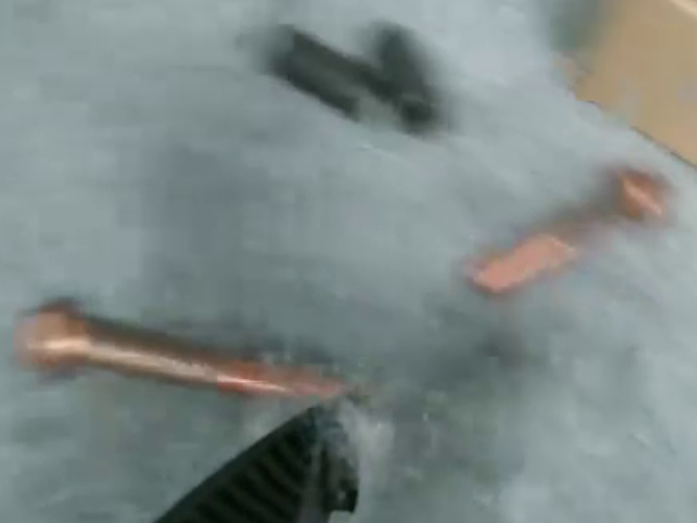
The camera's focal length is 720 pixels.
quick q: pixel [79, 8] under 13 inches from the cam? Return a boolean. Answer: True
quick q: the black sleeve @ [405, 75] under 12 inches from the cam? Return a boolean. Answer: True
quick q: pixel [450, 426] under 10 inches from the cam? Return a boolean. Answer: True
